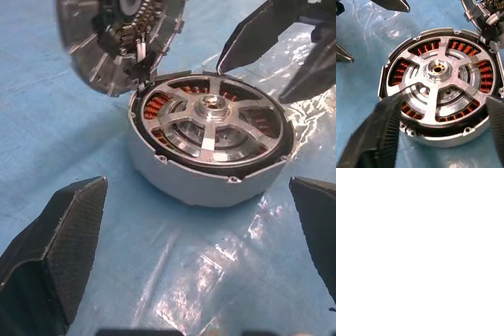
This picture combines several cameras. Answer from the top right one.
[request] Work out how far the spoked rotor near (438, 72) is from the camera's viewpoint. A rough figure will do. Say it as you would aloud.
[reply] Thirteen centimetres.
[request] Point (470, 90) is how far from the camera? A rough figure will do. Say it as you would aloud.
[reply] Twelve centimetres.
[request] Are the camera and the motor housing near (439, 94) separated by more than 32 centimetres?
[reply] No.
[request] I'm wondering how far point (472, 119) is from point (424, 7). A rough figure will do. Say it as you would aloud.
[reply] Seventeen centimetres.
[request] What's farther from the viewpoint: point (469, 46) or point (498, 95)?
[reply] Point (469, 46).
[request] Estimate the camera's range to point (424, 7). A rough figure will do. Say it as you would aloud.
[reply] Twenty-three centimetres.
